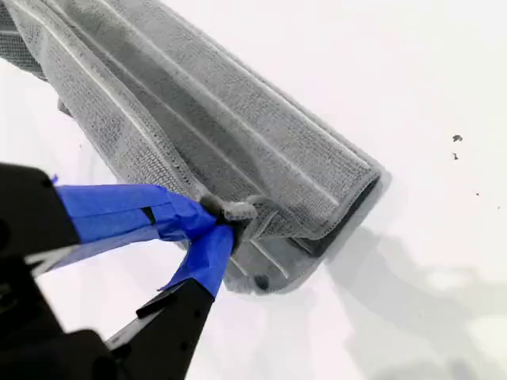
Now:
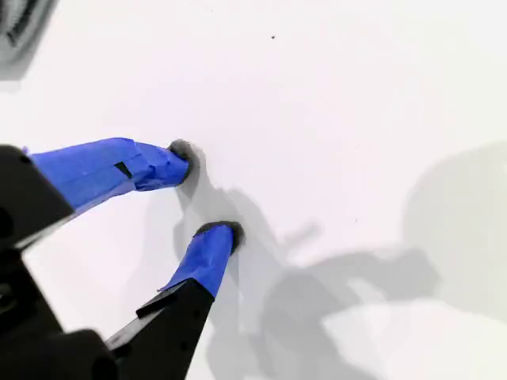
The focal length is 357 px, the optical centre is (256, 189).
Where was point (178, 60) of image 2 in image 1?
hidden
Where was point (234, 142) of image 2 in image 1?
[333, 275]
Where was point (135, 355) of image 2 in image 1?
on the gripper
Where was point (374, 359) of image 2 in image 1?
out of view
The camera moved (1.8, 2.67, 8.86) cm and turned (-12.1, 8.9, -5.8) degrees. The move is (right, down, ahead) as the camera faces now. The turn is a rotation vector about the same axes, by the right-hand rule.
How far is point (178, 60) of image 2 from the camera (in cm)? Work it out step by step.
Same point in image 1: hidden, so can't triangulate
Depth by eye ≈ 14.8 cm
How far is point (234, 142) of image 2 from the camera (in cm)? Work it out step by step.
Same point in image 1: (333, 275)
Lens distortion: small
Without the rotation = (333, 275) rotated by (12.1, -8.9, 5.8) degrees = (270, 201)
Parallax in y = 201 − 142 = 59 px
Pixels from centre = 201 − 189 = 12 px
Depth = (focal length × move down − pixels from centre × move ahead) ÷ parallax = (357 × 2.67 − 12 × 8.86) ÷ 59 = (953.19 − 106.32) ÷ 59 = 846.87 ÷ 59 = 14.4 cm
